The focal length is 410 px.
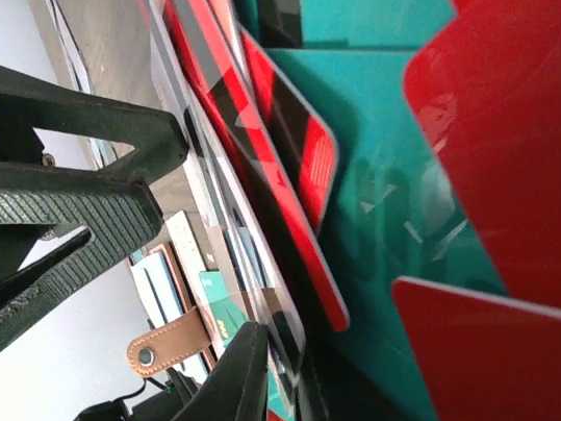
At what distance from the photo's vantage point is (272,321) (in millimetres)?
95

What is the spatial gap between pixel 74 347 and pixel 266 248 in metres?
0.825

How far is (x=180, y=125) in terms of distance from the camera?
0.429 feet

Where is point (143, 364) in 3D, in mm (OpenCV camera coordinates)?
(-73, 82, 216)

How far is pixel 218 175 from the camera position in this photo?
0.101 meters

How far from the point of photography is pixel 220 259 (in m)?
0.146

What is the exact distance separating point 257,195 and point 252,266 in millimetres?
24

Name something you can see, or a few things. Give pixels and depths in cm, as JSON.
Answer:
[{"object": "thin white card", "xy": [280, 333], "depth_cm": 9.1}]

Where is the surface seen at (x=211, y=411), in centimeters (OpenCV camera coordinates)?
(-1.0, 2.8, 5.7)

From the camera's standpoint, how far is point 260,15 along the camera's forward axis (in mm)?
62

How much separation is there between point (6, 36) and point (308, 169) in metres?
0.892

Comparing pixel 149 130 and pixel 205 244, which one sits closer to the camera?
pixel 149 130

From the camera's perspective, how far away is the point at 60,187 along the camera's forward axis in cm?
8.6

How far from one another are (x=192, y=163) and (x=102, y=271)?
47mm

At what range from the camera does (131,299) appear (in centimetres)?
81.1

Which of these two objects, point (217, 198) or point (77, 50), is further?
point (77, 50)

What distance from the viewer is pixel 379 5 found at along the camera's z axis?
1.67 inches

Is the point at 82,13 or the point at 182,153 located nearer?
the point at 182,153
